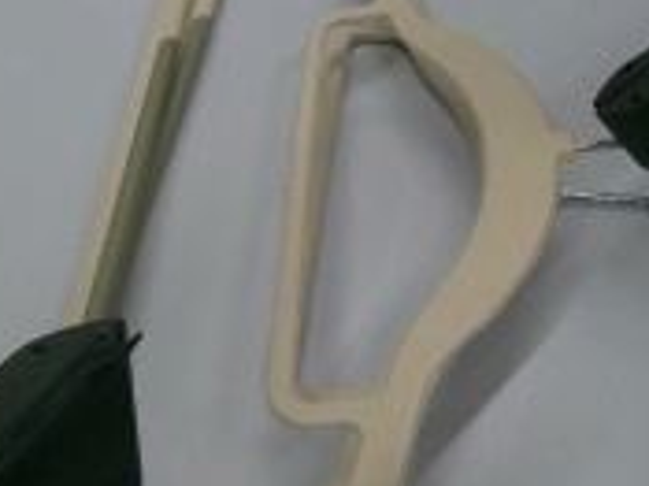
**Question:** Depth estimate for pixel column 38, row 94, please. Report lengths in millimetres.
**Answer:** 284 mm or so.

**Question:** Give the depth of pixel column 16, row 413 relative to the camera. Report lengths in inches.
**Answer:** I'd estimate 2.9 in.

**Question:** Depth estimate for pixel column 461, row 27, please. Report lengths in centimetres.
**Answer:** I'd say 29.5 cm.

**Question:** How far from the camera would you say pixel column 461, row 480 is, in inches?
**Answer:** Approximately 7.2 in.

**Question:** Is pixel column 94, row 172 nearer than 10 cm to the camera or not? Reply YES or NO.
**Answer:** NO

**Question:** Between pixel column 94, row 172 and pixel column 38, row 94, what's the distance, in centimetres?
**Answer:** It's about 4.6 cm.

